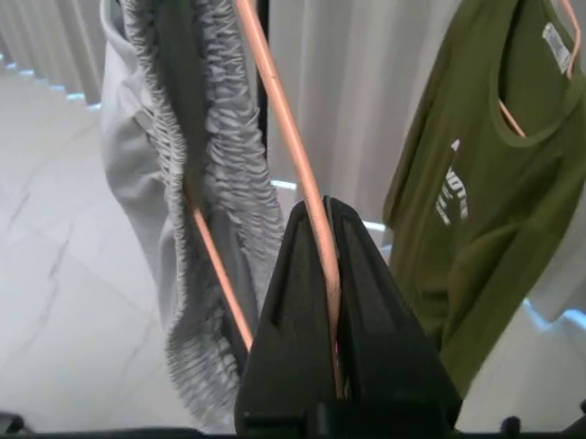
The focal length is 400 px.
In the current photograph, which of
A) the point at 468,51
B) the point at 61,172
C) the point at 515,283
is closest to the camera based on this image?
the point at 515,283

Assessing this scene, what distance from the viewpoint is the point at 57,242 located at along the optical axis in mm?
1487

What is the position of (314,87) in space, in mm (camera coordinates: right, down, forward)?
(74, -468, 1396)

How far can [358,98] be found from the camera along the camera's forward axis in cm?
134.3

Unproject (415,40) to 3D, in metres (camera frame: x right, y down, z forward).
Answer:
(0.349, -0.511, 1.125)

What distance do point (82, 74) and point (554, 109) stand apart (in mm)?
2337

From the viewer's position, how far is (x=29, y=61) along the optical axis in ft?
7.950

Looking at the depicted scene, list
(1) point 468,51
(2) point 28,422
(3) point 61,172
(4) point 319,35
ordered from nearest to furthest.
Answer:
(1) point 468,51 < (2) point 28,422 < (4) point 319,35 < (3) point 61,172

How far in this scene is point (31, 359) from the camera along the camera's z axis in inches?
44.56

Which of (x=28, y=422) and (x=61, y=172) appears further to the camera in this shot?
(x=61, y=172)

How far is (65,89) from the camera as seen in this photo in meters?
2.347

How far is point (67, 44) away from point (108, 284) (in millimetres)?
1441

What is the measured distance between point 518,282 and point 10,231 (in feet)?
5.694

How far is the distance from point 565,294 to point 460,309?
40.08 inches

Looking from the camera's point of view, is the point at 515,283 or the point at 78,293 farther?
the point at 78,293

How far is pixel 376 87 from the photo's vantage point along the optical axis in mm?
1278

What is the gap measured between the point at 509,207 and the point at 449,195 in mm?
156

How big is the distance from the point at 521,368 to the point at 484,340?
0.910 meters

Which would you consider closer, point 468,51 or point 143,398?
point 468,51

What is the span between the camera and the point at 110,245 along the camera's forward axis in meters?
1.482

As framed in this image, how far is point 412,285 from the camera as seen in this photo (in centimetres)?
67.6

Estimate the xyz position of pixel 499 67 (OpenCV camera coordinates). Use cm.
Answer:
(24.6, -18.1, 47.0)

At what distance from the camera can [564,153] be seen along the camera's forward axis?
34.2cm
